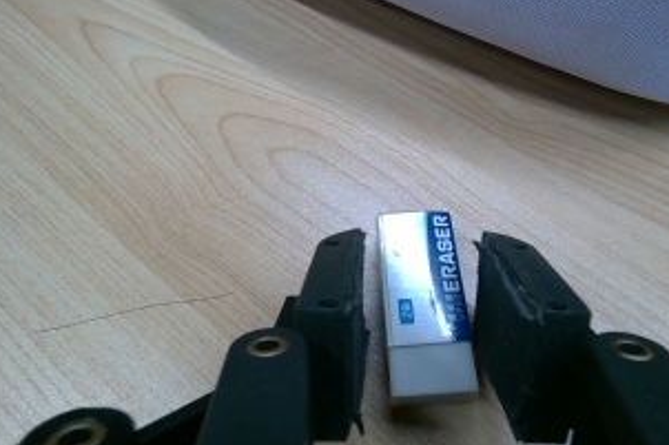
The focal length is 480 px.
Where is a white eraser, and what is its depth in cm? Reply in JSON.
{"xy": [433, 377], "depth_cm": 8.2}
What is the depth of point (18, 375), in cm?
10.6
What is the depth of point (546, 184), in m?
0.131
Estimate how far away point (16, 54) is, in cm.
16.2
